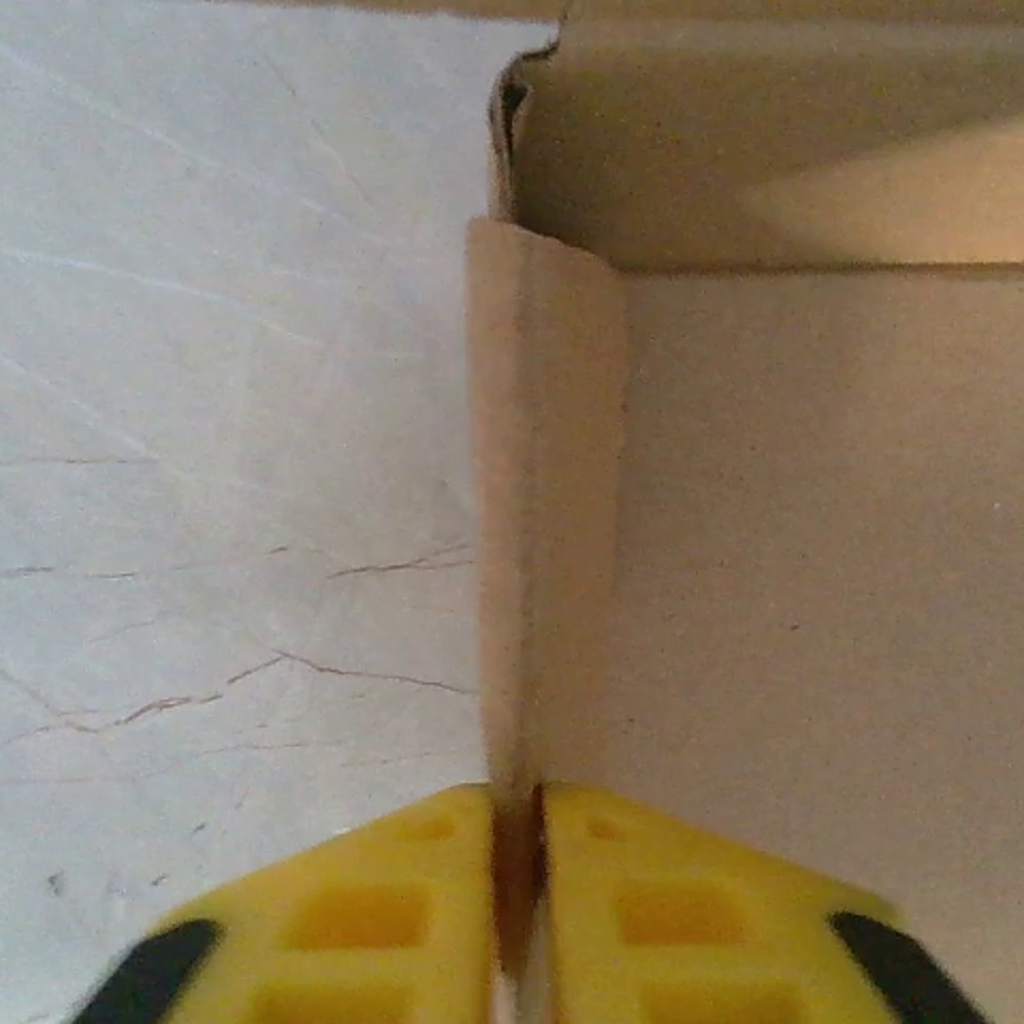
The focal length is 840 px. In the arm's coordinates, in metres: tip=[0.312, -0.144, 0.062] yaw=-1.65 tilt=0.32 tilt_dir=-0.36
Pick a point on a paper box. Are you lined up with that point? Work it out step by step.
Paper box: at (841, 282)
Going straight down, the gripper lands at: (493, 689)
Error right in the image ≈ 0.054 m
Error up in the image ≈ 0.065 m
Image right, in the arm's axes = (cos(yaw), sin(yaw)) = (cos(-1.65), sin(-1.65)) = (-0.079, -0.997)
Image up, in the arm's axes = (-sin(yaw), cos(yaw)) = (0.997, -0.079)
Move = error right × image right + error up × image up = 0.054 × (-0.079, -0.997) + 0.065 × (0.997, -0.079) = (0.061, -0.059) m
New position = tip + move = (0.312, -0.144) + (0.061, -0.059) = (0.373, -0.203) m
Distance to move = √(0.061² + (-0.059)²) = 0.085 m
Lined up (within 0.02 m)? 0.085 ≥ 0.02, so no
